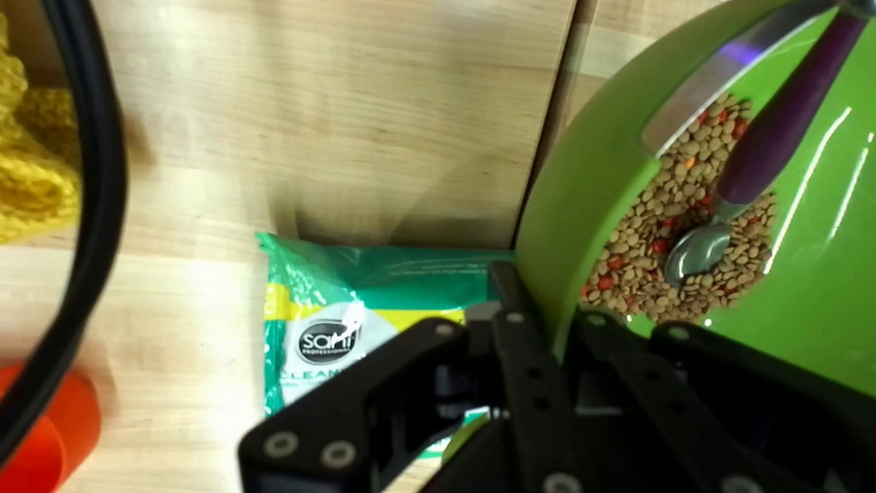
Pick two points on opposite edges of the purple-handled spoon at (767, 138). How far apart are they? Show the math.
Actual span ≈ 1.5 cm
Endpoints: (750, 126), (791, 155)
Span in the image = √((791 - 750)² + (155 - 126)²) = 50 px
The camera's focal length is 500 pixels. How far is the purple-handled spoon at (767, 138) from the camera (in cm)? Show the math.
Depth = focal length × actual span / span in the image = 500 × 1.5 / 50 = 15.0 cm
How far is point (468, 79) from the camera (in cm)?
28.3
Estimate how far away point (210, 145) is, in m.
0.265
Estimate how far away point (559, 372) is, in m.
0.099
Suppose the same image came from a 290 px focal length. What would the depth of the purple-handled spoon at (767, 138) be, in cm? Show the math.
Depth = focal length × actual span / span in the image = 290 × 1.5 / 50 = 8.7 cm
